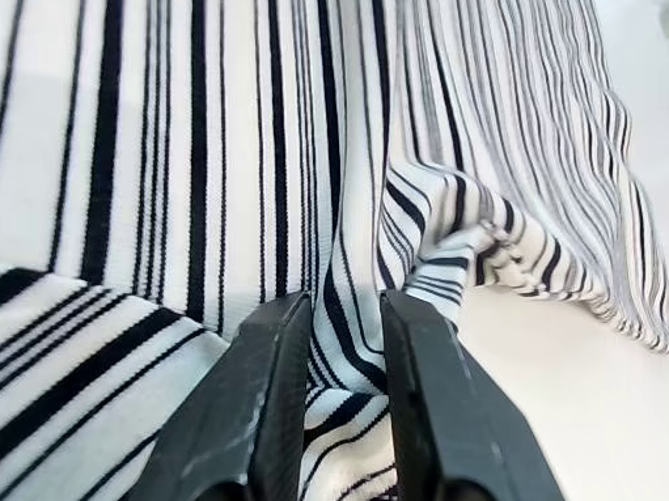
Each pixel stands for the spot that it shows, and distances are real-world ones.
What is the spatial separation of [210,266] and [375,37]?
0.322 ft

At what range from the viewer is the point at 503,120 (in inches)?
7.57

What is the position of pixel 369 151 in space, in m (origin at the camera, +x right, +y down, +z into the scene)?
(0.011, -0.031, 0.124)

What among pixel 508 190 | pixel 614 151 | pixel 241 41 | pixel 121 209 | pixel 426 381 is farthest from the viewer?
pixel 614 151

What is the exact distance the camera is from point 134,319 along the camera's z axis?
8.2cm

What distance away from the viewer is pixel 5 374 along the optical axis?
0.069 m

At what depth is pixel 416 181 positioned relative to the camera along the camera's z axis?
131mm

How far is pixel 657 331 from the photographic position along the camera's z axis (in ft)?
0.793

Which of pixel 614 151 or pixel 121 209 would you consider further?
pixel 614 151

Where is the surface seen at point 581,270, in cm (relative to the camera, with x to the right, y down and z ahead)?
(11.8, 0.9, 18.5)

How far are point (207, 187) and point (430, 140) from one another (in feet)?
0.279

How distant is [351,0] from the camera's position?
0.139 metres

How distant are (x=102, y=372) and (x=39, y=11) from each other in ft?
0.242

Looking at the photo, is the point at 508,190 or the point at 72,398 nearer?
the point at 72,398

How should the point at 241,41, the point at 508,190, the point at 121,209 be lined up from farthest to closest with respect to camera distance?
the point at 508,190 > the point at 241,41 > the point at 121,209

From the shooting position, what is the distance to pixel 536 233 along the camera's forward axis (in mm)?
151

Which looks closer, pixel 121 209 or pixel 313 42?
pixel 121 209

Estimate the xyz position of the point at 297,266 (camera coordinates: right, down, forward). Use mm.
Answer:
(-10, 4, 107)

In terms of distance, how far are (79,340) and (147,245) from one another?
23mm

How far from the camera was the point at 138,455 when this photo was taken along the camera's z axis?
0.242ft

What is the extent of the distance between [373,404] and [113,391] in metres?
0.058

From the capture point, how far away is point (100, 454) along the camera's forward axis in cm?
7.2

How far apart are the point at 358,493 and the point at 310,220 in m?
0.071
